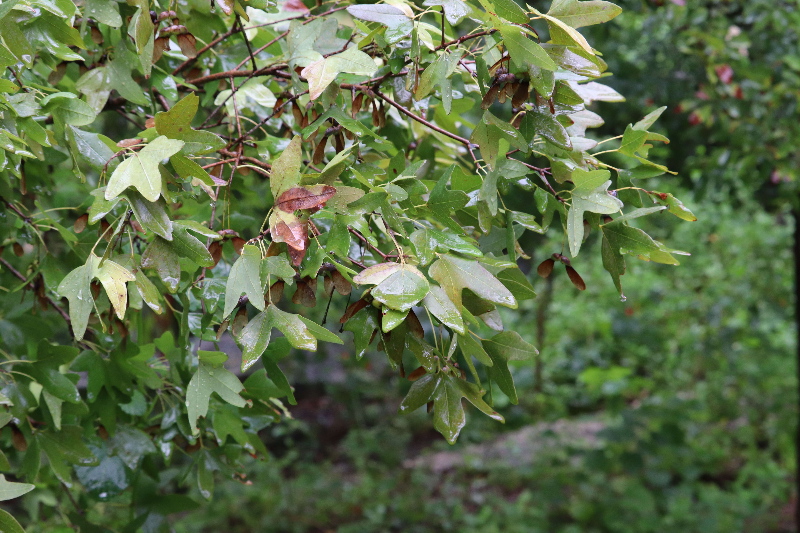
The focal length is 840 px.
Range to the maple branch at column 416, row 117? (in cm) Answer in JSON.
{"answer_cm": 55.2}

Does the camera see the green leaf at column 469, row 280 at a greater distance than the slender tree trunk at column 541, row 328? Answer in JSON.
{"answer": false}

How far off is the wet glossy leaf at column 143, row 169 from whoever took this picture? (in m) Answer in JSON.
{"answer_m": 0.479}

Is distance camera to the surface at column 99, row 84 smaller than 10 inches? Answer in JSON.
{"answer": false}

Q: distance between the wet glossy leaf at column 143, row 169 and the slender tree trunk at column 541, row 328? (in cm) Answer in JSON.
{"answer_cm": 226.3}

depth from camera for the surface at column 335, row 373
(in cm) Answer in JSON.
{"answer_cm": 279.7}

